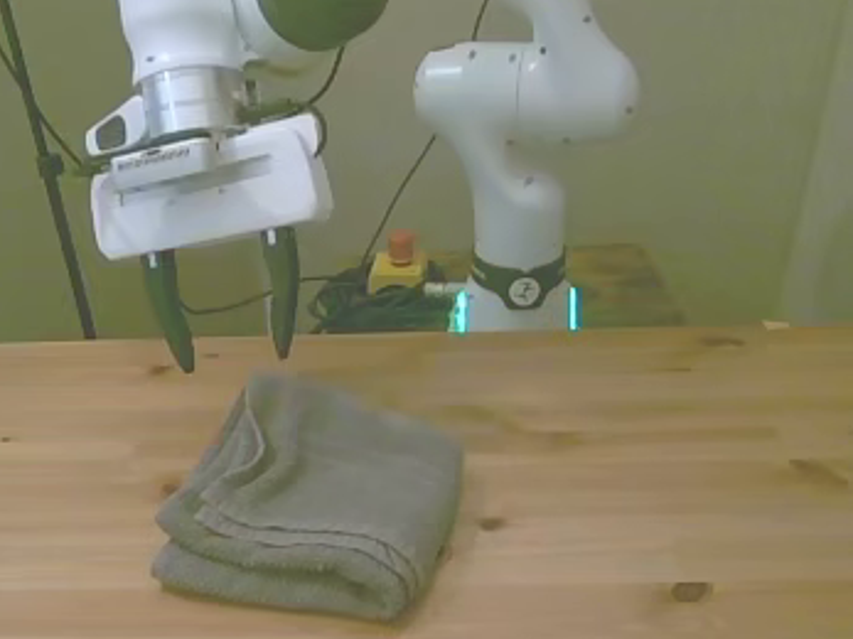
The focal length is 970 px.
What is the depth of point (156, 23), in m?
0.72
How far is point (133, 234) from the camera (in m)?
0.78
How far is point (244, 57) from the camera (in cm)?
76.5
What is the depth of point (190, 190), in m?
0.76
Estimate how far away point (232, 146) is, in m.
0.74
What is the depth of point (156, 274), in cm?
78.3
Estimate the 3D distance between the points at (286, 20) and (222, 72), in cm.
6.9
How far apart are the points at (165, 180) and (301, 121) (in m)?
0.12
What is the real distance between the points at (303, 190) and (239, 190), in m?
0.05
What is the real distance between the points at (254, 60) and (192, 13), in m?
0.07
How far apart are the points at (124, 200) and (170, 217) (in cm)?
4.5
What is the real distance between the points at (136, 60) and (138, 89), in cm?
2.3
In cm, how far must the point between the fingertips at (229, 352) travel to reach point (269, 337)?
4.5
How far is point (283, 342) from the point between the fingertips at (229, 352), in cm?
4.8
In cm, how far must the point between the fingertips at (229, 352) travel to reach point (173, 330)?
5.0
